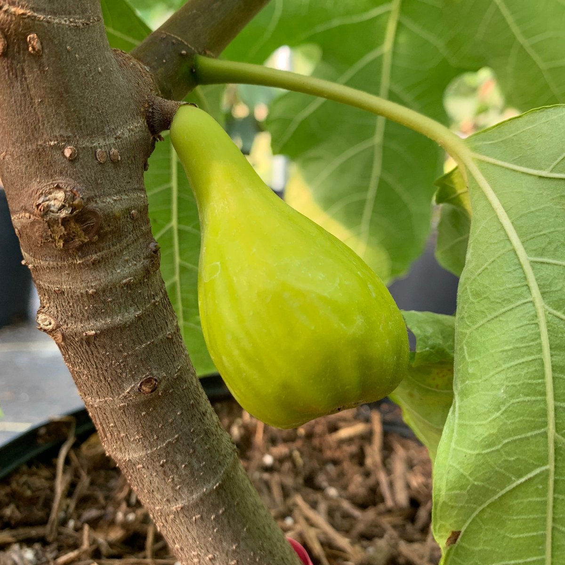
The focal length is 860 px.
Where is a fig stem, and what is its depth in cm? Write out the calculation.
Location: (334, 93)
Opposite edges: (194, 57), (468, 148)
Apparent size = sqrt((468 - 194)^2 + (148 - 57)^2) = 289 px
True size ≈ 7.0 cm
Depth = focal length * true size / apparent size = 860 * 7.0 / 289 = 20.8 cm
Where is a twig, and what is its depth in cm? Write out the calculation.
Location: (60, 480)
Opposite edges: (50, 540), (70, 416)
Apparent size = sqrt((70 - 50)^2 + (540 - 416)^2) = 126 px
True size ≈ 4.7 cm
Depth = focal length * true size / apparent size = 860 * 4.7 / 126 = 32.1 cm
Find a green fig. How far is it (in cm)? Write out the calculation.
Location: (283, 293)
Opposite edges: (177, 112), (351, 406)
Apparent size = sqrt((351 - 177)^2 + (406 - 112)^2) = 342 px
True size ≈ 7.0 cm
Depth = focal length * true size / apparent size = 860 * 7.0 / 342 = 17.6 cm
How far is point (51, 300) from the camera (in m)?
0.18
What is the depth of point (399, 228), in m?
0.33
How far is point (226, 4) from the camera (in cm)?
21.2
